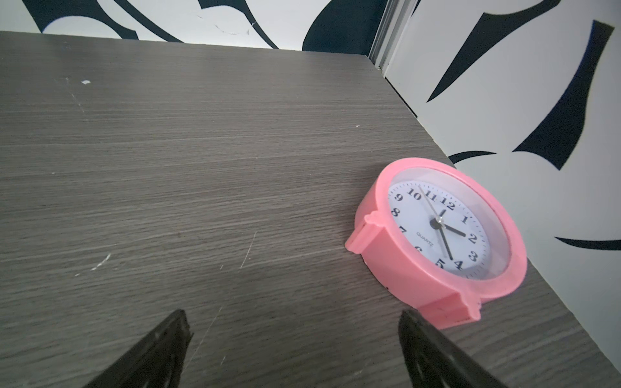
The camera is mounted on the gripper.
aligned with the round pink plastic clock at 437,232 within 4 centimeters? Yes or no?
no
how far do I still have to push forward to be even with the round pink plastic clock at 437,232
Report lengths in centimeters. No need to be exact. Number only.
7
